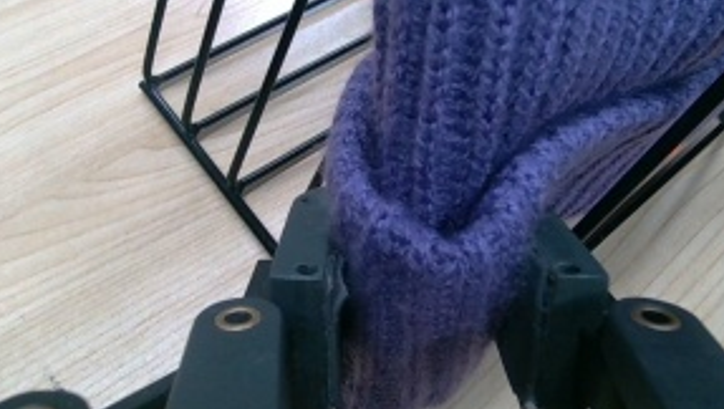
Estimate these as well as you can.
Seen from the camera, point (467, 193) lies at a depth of 7.7 centimetres.
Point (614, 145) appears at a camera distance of 8.8 centimetres.
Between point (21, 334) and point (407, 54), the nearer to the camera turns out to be point (407, 54).
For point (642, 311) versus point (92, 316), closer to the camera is point (642, 311).
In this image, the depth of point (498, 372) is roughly 17.4 centimetres.
